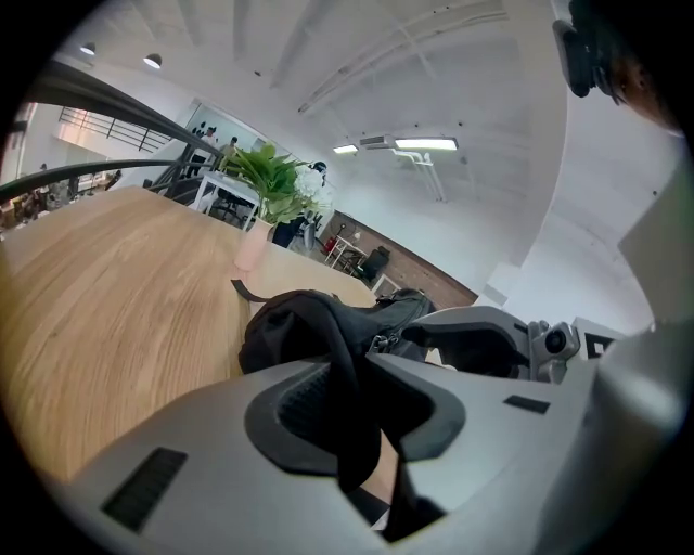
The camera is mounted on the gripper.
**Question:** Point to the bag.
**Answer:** [292, 324]

